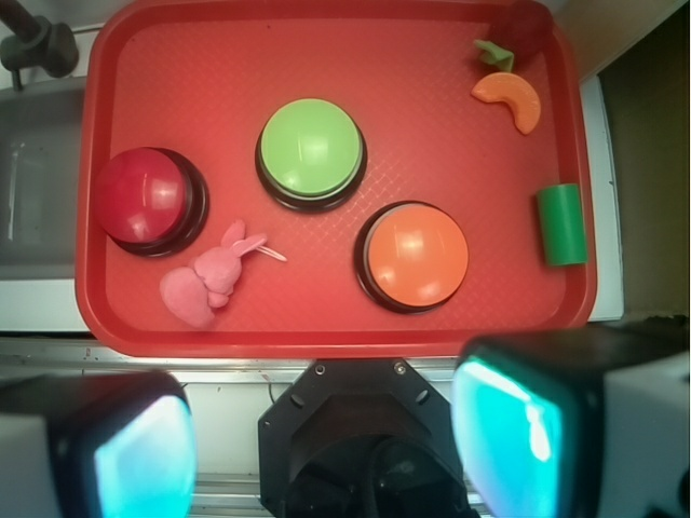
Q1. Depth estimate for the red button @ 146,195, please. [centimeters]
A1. 24.4

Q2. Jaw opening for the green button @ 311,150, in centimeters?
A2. 7.9

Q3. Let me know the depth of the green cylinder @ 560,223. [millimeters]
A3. 264

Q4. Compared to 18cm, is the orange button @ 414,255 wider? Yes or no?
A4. no

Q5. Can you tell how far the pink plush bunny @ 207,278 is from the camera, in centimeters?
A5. 24.8

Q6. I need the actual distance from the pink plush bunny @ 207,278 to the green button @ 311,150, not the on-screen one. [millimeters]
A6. 116

